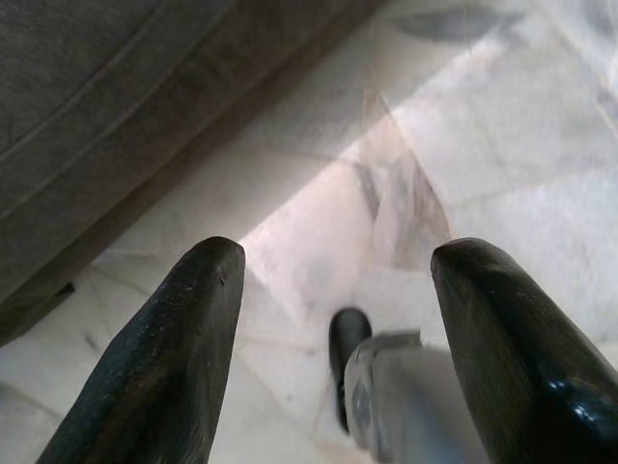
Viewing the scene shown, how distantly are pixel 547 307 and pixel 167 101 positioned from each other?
0.33 meters

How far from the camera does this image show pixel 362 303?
0.64 meters

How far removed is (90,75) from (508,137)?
626 millimetres

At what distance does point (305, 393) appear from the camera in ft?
2.07

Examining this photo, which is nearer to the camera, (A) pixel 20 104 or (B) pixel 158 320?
(B) pixel 158 320

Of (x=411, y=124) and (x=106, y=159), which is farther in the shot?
(x=411, y=124)

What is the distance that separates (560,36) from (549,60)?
4.8 cm

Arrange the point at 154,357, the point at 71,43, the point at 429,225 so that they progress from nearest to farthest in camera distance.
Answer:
the point at 154,357 → the point at 71,43 → the point at 429,225

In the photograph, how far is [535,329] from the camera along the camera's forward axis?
0.205 feet

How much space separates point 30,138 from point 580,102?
0.78 m

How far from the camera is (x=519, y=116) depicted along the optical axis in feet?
2.19

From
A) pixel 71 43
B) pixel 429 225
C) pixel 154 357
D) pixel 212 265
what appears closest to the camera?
pixel 154 357

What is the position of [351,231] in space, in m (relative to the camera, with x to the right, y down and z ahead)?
(0.064, 0.002, 0.656)

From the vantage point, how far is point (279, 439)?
0.63 m

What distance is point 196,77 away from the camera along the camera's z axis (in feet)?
1.09

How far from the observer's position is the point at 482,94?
67.4cm

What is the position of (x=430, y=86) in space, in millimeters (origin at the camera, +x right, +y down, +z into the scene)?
(202, -249, 678)

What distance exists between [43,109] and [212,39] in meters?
0.14

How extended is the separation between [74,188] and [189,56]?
0.15 metres

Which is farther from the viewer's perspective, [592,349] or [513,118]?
[513,118]

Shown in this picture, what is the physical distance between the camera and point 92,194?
36.0cm

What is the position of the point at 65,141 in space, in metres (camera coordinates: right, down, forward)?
(-0.188, -0.067, 0.296)

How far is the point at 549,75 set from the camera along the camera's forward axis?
2.218 feet
